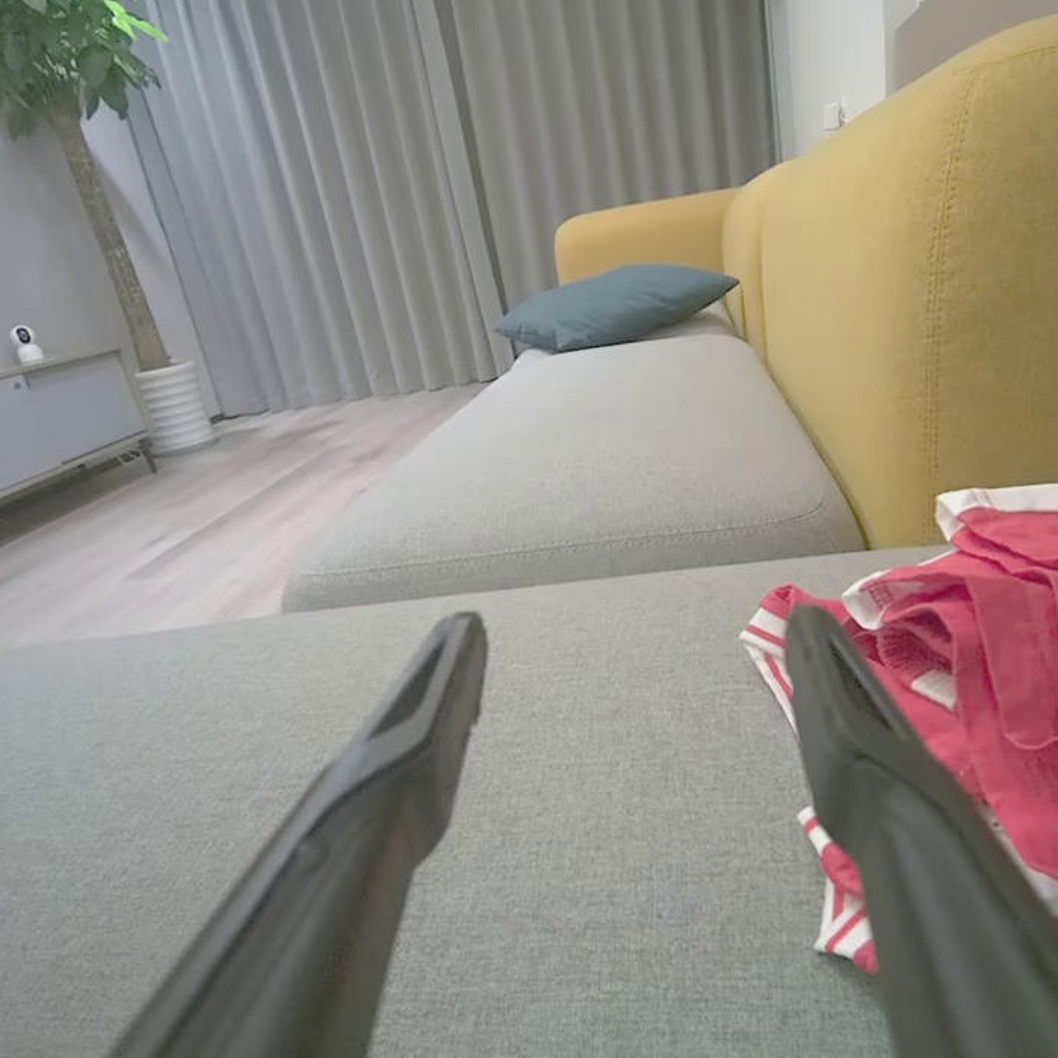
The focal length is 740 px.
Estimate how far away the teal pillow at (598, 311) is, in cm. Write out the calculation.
True size ≈ 54.6 cm
Opposite edges: (512, 339), (721, 273)
Size in the image = √((721 - 512)² + (339 - 273)²) = 219 px
Depth = focal length · true size / size in the image = 740 · 54.6 / 219 = 184.5 cm
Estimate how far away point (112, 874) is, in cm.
28.6
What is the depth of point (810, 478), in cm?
72.2
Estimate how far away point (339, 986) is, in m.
0.063
